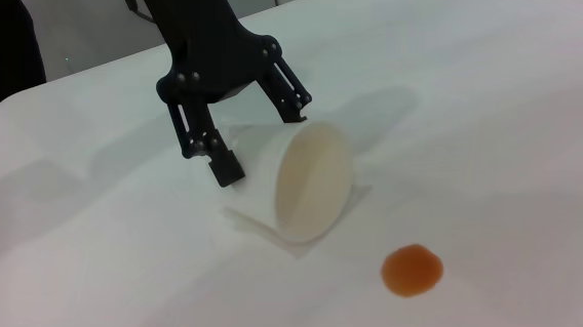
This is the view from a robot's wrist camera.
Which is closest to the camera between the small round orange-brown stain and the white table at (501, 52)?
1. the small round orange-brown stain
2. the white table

1

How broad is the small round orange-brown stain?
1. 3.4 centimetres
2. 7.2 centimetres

1

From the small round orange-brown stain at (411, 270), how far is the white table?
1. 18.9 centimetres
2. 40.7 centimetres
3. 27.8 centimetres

3

